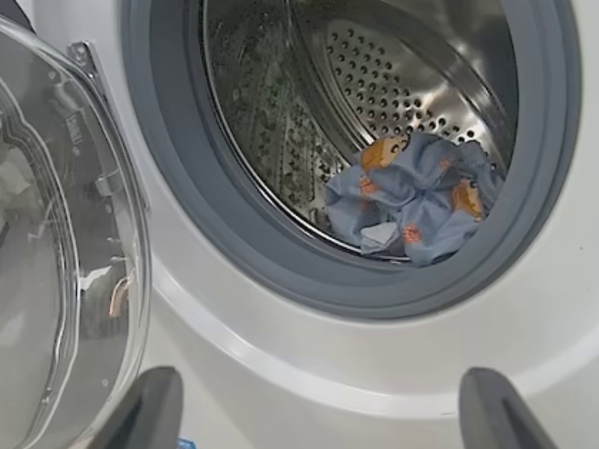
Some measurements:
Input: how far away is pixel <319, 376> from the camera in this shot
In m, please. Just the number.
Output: 0.545
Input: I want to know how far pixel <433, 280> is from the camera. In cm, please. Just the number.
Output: 45.5
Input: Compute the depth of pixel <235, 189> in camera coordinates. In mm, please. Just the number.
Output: 552
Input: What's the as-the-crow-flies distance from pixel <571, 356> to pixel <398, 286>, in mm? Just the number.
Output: 121
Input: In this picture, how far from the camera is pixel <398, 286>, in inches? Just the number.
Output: 18.7
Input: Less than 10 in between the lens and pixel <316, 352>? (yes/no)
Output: no
